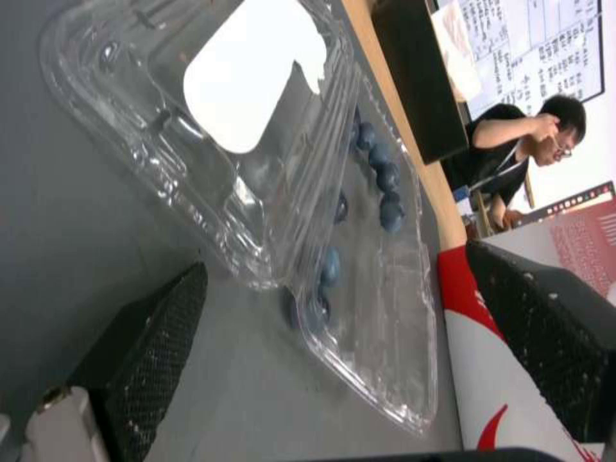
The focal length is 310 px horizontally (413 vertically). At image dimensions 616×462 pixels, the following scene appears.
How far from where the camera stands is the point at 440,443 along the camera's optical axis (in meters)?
0.300

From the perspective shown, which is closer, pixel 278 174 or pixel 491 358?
pixel 278 174

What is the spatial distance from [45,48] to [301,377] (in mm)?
138

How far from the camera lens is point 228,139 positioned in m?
0.149

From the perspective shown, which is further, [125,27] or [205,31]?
[205,31]

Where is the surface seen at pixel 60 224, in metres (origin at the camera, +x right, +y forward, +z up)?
(-0.071, 0.087, 0.002)

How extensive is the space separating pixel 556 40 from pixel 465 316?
260.5cm

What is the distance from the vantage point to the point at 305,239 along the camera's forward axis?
0.181 metres

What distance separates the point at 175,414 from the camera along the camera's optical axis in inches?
4.01

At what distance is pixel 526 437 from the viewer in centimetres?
32.7

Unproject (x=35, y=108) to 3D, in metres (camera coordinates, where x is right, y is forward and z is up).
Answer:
(-0.080, 0.088, 0.027)

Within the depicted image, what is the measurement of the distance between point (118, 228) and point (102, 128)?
26mm

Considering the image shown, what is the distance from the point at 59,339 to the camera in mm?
82

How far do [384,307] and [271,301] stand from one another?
0.413ft

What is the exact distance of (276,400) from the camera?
139 millimetres

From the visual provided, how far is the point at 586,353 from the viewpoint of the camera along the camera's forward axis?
0.069 m

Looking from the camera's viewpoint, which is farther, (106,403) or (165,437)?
(165,437)

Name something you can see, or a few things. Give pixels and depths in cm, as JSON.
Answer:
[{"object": "lid", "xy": [211, 128], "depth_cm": 14.2}]
